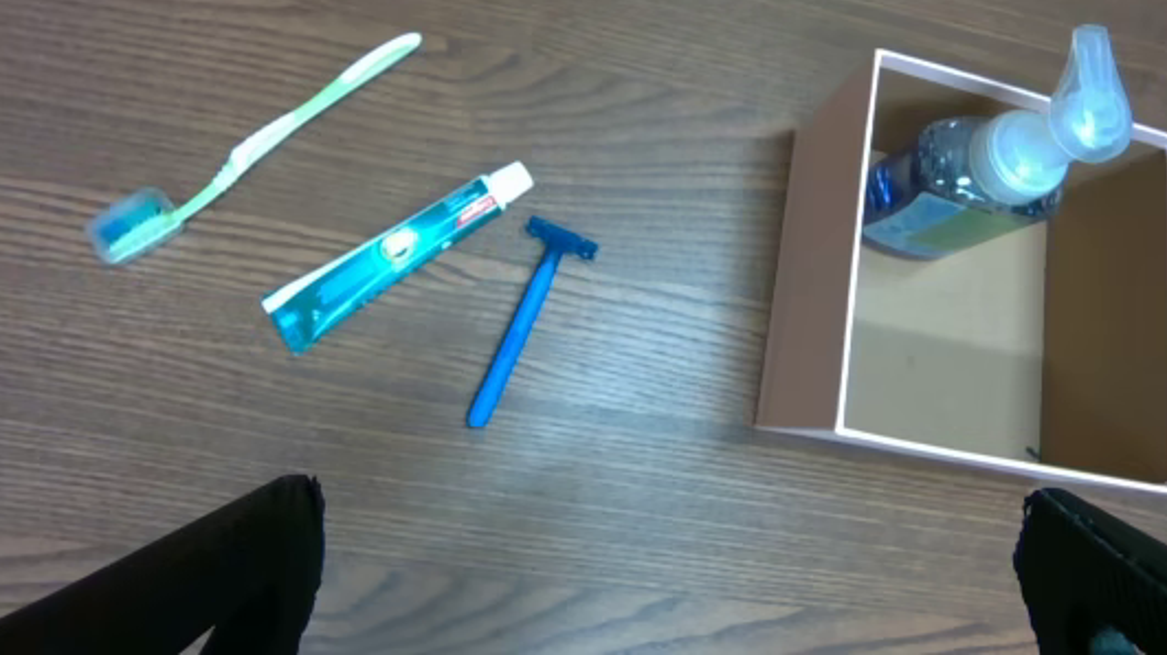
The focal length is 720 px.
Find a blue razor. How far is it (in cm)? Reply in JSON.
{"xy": [563, 240], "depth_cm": 38.6}
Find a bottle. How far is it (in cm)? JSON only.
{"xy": [968, 185], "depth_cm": 33.9}
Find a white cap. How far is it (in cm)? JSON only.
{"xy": [508, 181], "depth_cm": 37.7}
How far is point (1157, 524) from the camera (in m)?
0.442
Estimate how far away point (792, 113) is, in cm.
44.7
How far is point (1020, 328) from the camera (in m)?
0.450
